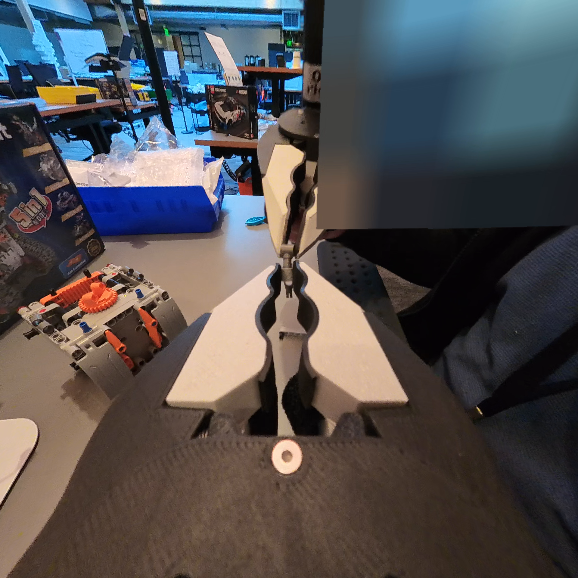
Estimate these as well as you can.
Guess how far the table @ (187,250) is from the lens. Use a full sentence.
The estimated depth of the table @ (187,250) from the camera is 46.9 cm.
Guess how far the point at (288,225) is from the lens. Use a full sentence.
The estimated depth of the point at (288,225) from the camera is 15.2 cm.
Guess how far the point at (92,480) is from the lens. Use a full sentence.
The estimated depth of the point at (92,480) from the camera is 4.9 cm.
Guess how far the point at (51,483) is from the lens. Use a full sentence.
The estimated depth of the point at (51,483) from the camera is 19.9 cm.
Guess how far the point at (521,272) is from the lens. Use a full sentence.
The estimated depth of the point at (521,272) from the camera is 22.2 cm.
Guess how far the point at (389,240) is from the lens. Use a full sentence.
The estimated depth of the point at (389,240) from the camera is 34.0 cm.
